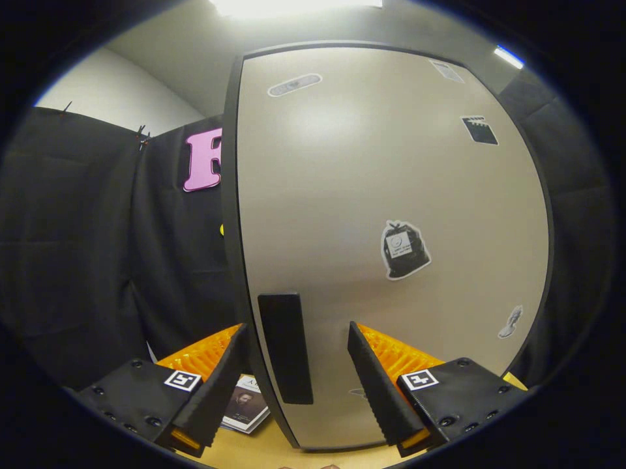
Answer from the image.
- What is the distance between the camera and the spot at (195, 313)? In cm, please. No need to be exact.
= 69
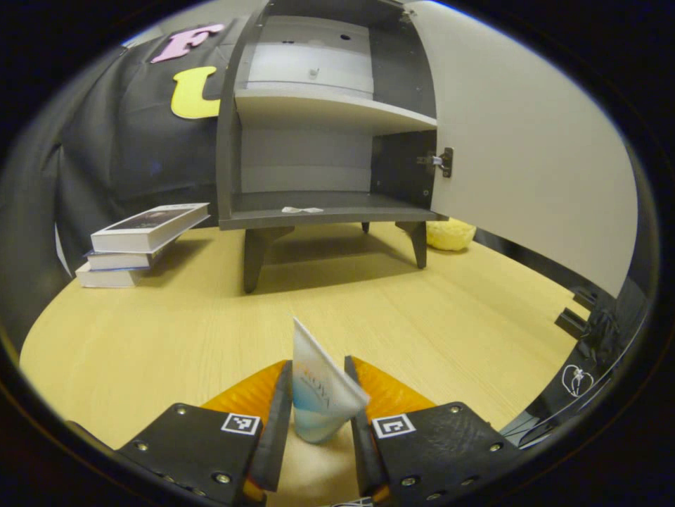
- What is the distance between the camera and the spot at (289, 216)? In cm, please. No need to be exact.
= 29
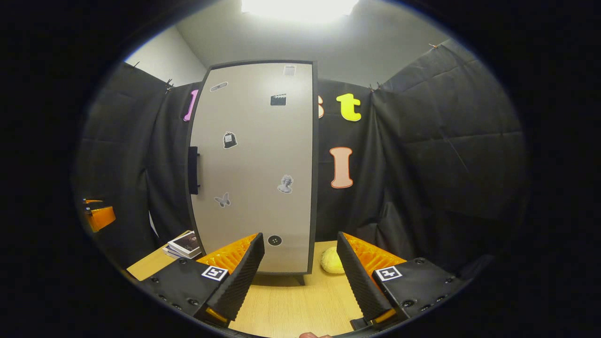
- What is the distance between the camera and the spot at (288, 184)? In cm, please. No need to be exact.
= 39
